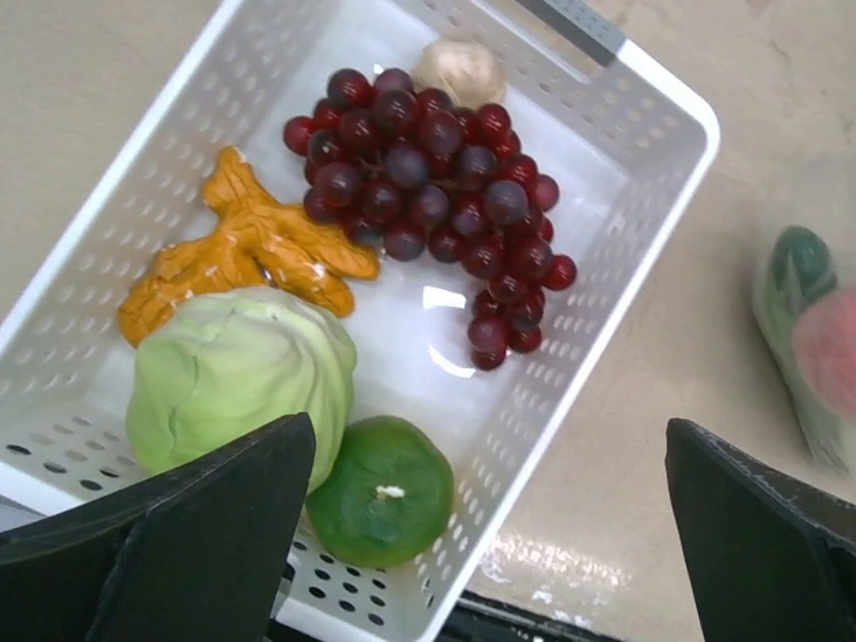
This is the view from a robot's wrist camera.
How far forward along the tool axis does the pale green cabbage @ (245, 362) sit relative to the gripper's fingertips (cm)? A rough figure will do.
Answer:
It's 6 cm.
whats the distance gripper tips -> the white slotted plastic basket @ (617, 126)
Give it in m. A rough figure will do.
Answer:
Roughly 0.23 m.
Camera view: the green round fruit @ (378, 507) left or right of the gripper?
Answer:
That's left.
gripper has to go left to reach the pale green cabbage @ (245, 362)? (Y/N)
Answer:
Y
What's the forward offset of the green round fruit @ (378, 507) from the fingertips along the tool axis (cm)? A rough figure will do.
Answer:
It's 4 cm.
